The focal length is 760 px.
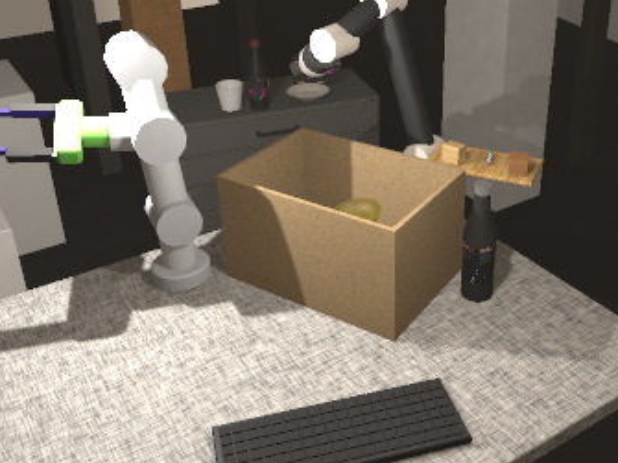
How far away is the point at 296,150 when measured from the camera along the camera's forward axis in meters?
1.571

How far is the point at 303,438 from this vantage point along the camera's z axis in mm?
1127

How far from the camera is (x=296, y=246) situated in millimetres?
1359

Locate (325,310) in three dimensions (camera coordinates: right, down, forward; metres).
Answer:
(0.031, 0.142, 1.389)

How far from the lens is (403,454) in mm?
1093

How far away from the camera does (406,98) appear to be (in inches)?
61.57

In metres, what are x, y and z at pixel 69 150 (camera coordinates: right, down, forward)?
(-0.381, -0.131, 1.234)

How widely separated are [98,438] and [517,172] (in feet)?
2.757

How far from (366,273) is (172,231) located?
37.7 cm

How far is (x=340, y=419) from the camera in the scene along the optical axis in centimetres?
115.2

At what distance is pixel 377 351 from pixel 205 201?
1.381 m

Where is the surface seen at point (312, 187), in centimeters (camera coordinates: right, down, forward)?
(0.8, -9.5, 162.5)

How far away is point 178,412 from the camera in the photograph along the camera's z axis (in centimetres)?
121.0

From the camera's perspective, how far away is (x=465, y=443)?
111.2 centimetres

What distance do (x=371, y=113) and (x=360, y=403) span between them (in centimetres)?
156.0

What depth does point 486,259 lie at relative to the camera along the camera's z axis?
135.1cm

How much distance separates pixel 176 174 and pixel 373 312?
0.432 m

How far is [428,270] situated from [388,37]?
499 millimetres
